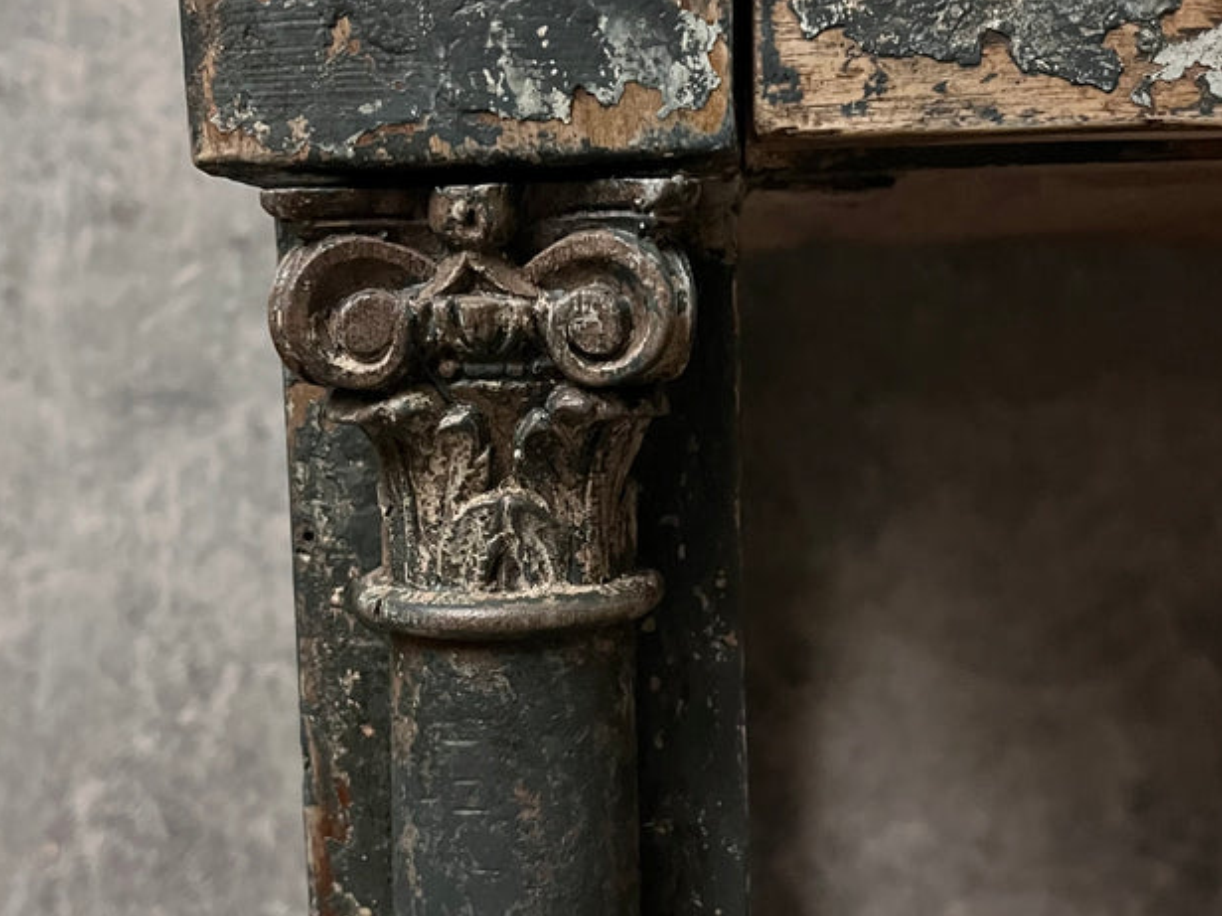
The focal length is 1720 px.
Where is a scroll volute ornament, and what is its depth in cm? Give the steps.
Pixel: (493, 404)
Edge pixels: (454, 189), (537, 630)
Apparent span = √((537 - 454)² + (630 - 189)²) = 449 px
Physical span ≈ 10.0 cm
Distance = focal length × physical span / apparent span = 1720 × 10.0 / 449 = 38.3 cm
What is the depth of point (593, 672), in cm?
39.1
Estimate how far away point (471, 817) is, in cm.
38.6
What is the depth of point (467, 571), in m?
0.387
